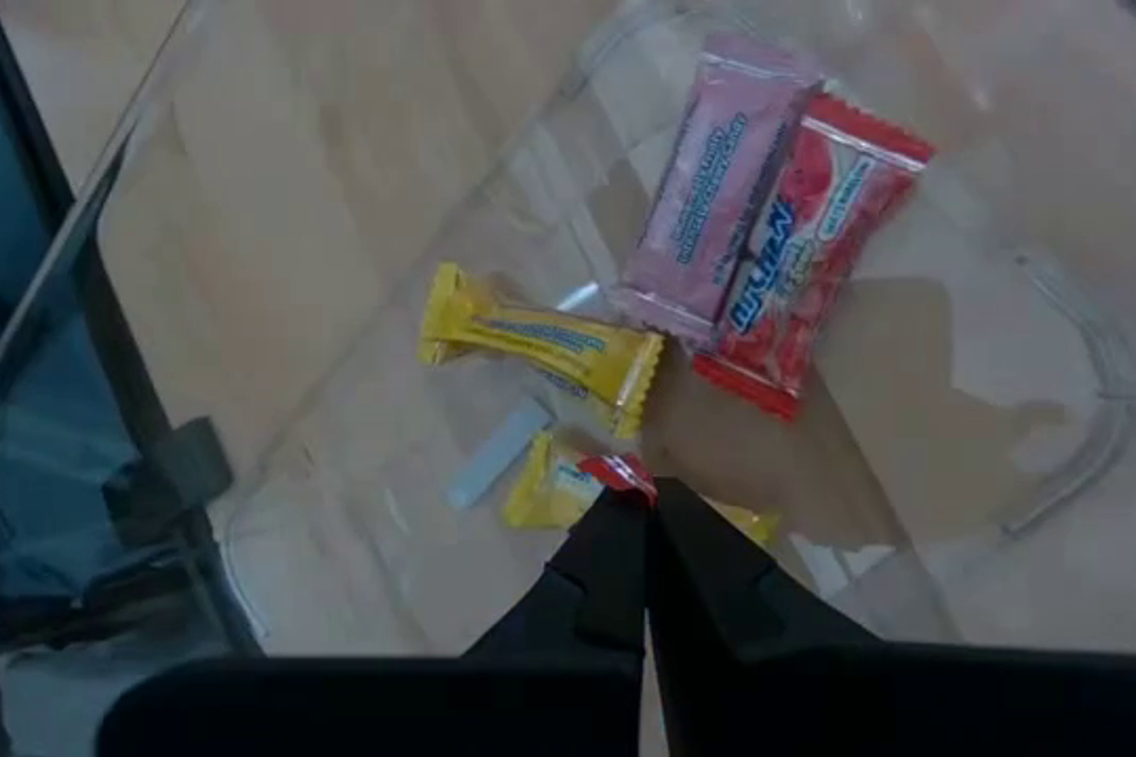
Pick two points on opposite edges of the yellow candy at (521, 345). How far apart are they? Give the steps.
Actual size ~ 5.9 cm
Opposite edges: (425, 312), (648, 389)
Size in pixels = sqrt((648 - 425)**2 + (389 - 312)**2) = 236 px
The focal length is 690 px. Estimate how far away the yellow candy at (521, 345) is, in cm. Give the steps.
Distance = focal length * actual size / size in pixels = 690 * 5.9 / 236 = 17.3 cm
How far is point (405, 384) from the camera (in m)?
0.196
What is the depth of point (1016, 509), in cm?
13.6
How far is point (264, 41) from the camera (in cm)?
21.0
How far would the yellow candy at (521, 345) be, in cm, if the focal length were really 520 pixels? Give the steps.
Distance = focal length * actual size / size in pixels = 520 * 5.9 / 236 = 13.0 cm
